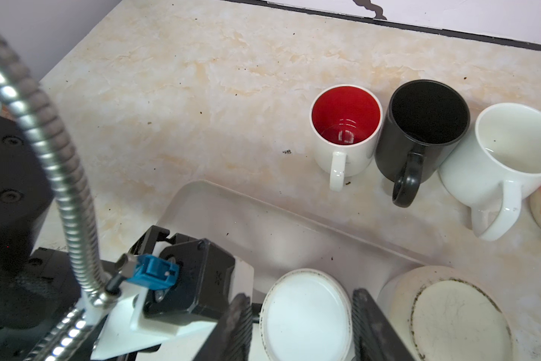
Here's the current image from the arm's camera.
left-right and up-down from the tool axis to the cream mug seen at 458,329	11.5 cm to the right and 9.4 cm down
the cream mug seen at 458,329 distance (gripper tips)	15.5 cm
